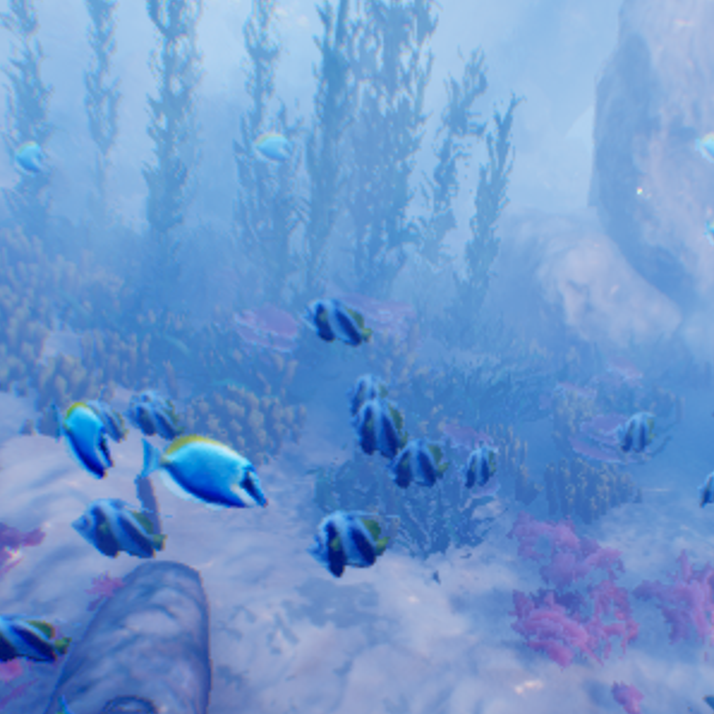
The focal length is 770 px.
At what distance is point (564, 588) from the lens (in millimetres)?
10463

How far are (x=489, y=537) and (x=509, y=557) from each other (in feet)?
1.77

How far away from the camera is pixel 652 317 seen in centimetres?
1697

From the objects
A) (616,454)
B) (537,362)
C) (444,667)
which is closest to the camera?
(444,667)

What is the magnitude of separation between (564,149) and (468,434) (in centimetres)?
2417

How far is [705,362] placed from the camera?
15.7m

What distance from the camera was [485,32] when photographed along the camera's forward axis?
3326 centimetres

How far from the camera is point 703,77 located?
17.0 m

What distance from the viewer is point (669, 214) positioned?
1720 centimetres

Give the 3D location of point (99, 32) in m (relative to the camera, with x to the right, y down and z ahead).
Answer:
(-4.89, -6.24, 18.30)

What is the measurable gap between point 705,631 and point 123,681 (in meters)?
6.97

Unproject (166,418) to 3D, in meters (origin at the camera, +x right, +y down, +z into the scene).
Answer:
(-1.73, 0.65, 7.71)

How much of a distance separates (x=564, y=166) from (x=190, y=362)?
2294 centimetres

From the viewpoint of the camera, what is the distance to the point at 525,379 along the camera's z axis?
15958 mm

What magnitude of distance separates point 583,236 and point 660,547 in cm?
874

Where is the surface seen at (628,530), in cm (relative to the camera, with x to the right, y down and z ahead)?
(442, 280, 1166)

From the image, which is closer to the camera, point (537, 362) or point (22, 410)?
point (22, 410)

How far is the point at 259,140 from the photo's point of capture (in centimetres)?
1485

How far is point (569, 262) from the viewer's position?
17.1 m

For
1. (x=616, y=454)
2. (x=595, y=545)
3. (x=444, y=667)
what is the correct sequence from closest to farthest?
(x=444, y=667)
(x=595, y=545)
(x=616, y=454)

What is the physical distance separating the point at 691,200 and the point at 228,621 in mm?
14262

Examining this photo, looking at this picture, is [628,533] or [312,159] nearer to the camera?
[628,533]

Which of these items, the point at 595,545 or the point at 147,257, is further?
the point at 147,257
